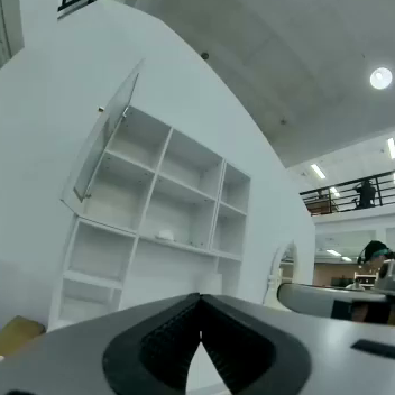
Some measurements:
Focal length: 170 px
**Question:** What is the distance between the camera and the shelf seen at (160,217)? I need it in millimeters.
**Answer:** 1093 mm

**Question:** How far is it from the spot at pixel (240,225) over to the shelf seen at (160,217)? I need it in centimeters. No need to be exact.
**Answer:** 56 cm

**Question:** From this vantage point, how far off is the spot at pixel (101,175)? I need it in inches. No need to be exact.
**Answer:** 37 in

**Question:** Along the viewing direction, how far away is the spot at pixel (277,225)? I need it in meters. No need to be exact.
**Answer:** 1.81 m

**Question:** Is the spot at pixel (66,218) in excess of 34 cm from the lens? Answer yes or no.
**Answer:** yes

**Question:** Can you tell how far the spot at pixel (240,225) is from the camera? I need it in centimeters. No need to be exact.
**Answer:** 119 cm

